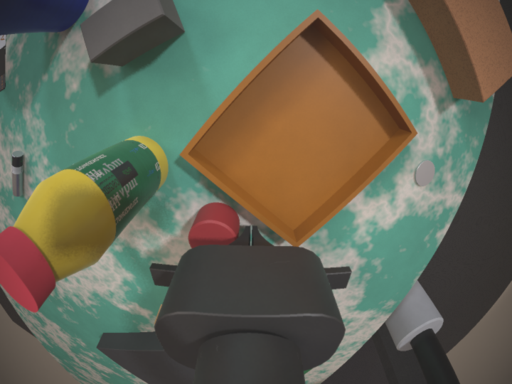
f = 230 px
Q1. What does the arm have to do, in the gripper's frame, to bring its fingertips to the battery at pixel [17, 173]?
A: right 242 millimeters, down 57 millimeters, back 2 millimeters B: left 242 millimeters, down 57 millimeters, back 2 millimeters C: left 242 millimeters, up 57 millimeters, back 2 millimeters D: right 242 millimeters, up 57 millimeters, back 2 millimeters
A1. C

Q2. how much do i slide the jaws over and up or down so they're lined up on the cylinder at pixel [214, 225]
A: right 23 millimeters, up 19 millimeters B: left 23 millimeters, up 19 millimeters
A2. B

Q3. how far is the block at pixel [129, 29] away from the gripper tips
A: 82 millimeters B: 157 millimeters C: 303 millimeters D: 585 millimeters
A3. B

